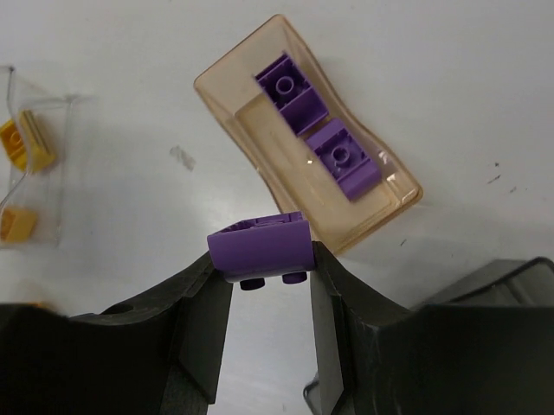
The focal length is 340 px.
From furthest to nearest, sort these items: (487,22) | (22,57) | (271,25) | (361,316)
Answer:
(22,57), (487,22), (271,25), (361,316)

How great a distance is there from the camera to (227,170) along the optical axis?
0.986 feet

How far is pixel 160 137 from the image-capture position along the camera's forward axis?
32.1 cm

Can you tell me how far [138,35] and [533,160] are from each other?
37.0 centimetres

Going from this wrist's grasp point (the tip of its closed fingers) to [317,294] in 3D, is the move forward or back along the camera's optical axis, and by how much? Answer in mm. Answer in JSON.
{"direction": "back", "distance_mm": 40}

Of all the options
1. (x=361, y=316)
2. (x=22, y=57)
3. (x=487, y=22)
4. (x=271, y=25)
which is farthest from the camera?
(x=22, y=57)

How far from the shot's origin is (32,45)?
372 millimetres

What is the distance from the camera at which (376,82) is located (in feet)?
0.913

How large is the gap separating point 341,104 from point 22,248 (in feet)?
1.136

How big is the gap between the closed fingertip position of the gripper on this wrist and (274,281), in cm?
13.8

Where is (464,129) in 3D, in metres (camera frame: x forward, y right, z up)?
(0.258, 0.138, 0.058)

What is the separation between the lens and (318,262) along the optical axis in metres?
0.116

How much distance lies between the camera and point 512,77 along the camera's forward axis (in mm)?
255

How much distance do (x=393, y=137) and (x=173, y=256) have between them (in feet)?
0.700

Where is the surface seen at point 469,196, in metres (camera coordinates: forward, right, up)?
(0.252, 0.138, 0.006)

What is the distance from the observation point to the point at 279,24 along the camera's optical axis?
23.8 cm

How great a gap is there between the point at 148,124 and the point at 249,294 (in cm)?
18.8

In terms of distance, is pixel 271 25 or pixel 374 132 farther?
pixel 374 132

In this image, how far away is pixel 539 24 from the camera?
25.4 cm

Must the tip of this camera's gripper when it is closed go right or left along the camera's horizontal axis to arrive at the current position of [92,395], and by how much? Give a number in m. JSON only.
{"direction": "left", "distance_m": 0.021}

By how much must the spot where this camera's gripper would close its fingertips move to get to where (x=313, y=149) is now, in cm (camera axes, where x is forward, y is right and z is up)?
(10.9, 2.8, 6.1)

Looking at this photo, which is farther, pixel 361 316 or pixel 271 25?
pixel 271 25

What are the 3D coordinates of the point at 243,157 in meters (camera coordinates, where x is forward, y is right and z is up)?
(0.298, -0.036, 0.041)

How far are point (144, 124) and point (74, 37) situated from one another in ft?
0.457

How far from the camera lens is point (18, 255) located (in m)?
0.343

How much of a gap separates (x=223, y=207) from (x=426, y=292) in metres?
0.177
